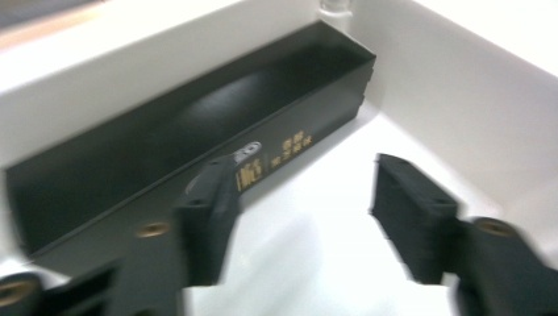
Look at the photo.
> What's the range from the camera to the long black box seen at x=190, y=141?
128 mm.
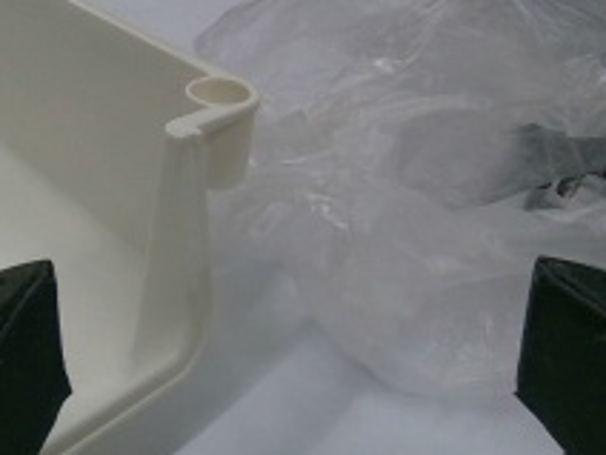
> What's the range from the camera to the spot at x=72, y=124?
216 mm.
